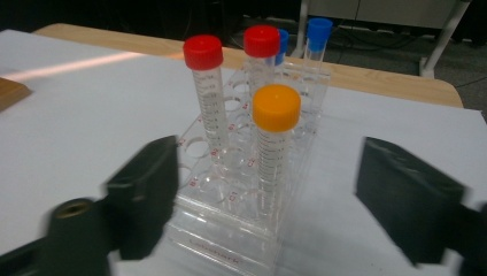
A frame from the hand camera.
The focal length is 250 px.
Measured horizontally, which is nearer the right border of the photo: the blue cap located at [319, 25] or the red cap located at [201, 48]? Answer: The blue cap
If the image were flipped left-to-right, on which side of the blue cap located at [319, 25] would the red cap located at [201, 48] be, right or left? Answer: Right
